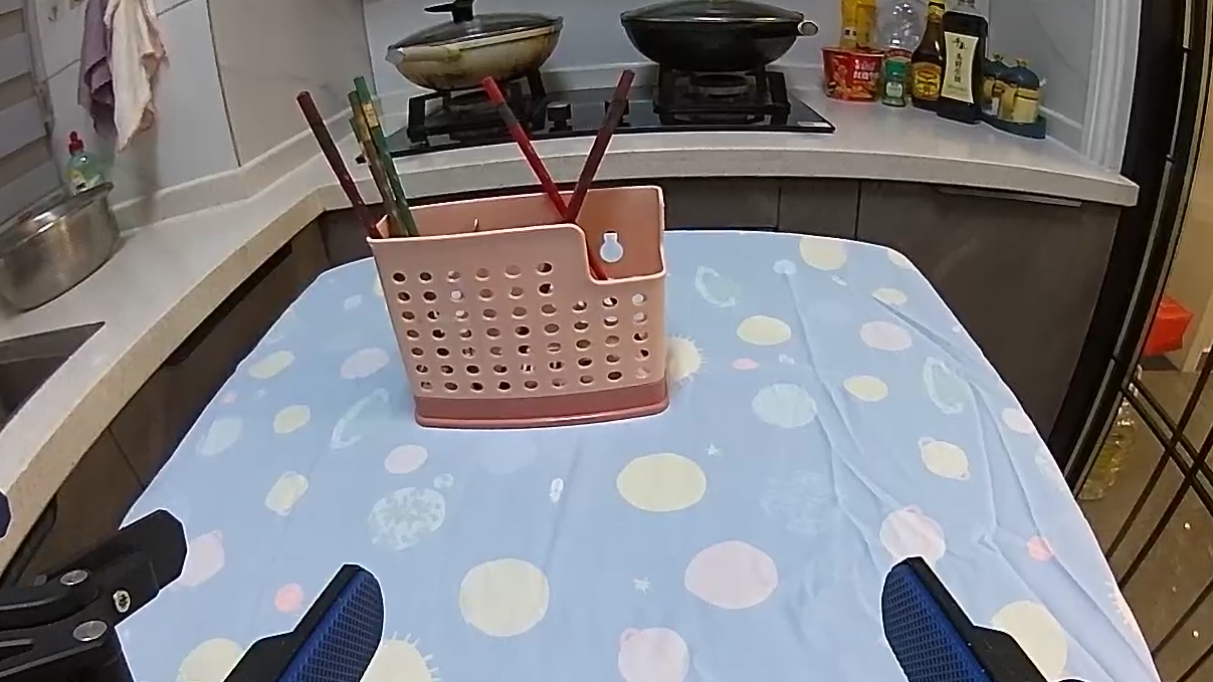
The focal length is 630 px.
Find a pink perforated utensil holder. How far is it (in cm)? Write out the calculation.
Position in the image: (510, 332)
Edge pixels: (391, 319), (663, 300)
Span in pixels = sqrt((663 - 391)^2 + (319 - 300)^2) = 273 px
Real span ≈ 17.7 cm
Distance from the camera = focal length * real span / span in pixels = 630 * 17.7 / 273 = 40.8 cm
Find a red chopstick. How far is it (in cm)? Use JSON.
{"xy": [605, 128], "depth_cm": 36.2}
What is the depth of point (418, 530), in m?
0.35
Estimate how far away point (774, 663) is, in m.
0.28
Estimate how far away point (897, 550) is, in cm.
32.5
